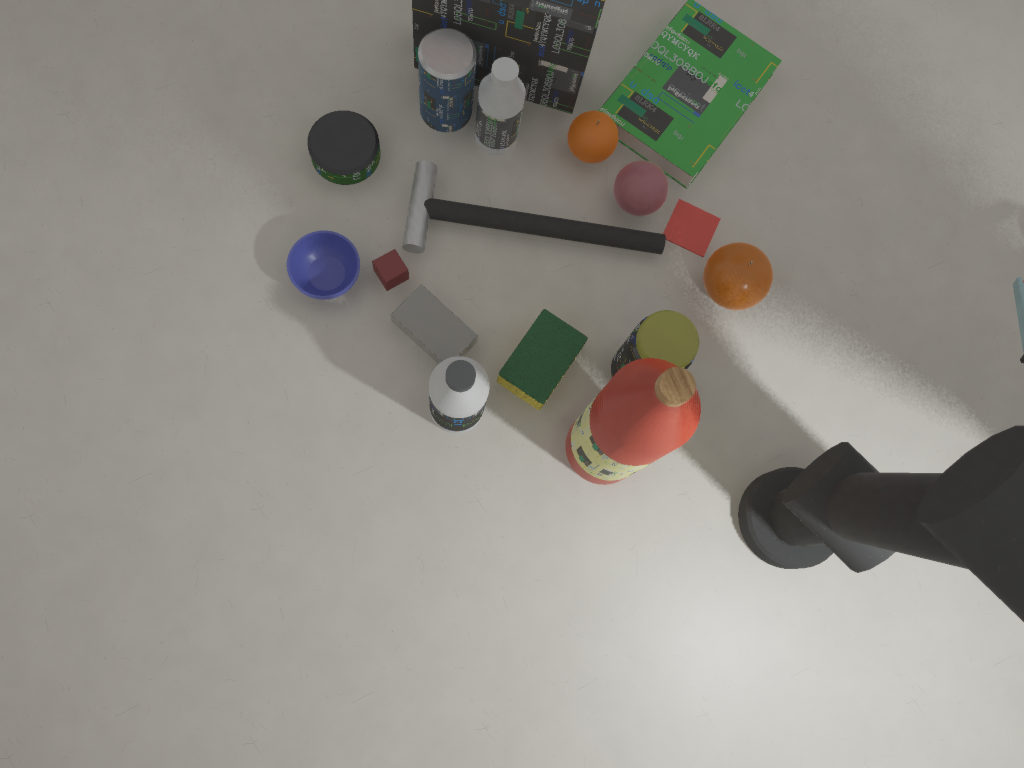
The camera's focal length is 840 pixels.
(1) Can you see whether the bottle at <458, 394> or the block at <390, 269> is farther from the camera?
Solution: block
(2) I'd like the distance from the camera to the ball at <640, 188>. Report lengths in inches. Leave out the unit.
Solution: 39.2
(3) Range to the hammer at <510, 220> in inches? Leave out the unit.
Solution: 39.8
